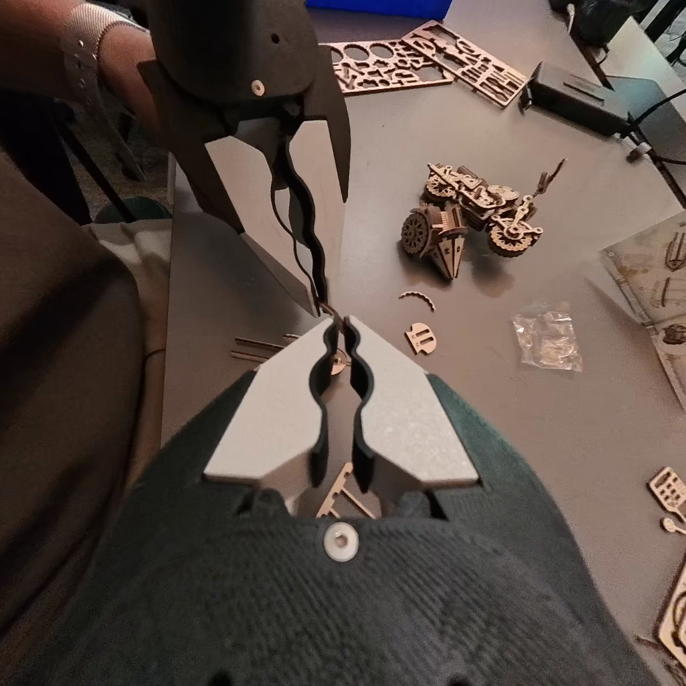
Seen from the camera, the spot at [601, 362] lies at a depth of 259 millimeters.
Of the spot at [168, 342] and the part-built wooden wheeled model seen at [471, 211], the one with the larger depth is the part-built wooden wheeled model seen at [471, 211].
Along the camera's viewing axis, the spot at [368, 23] is 391 millimeters out.
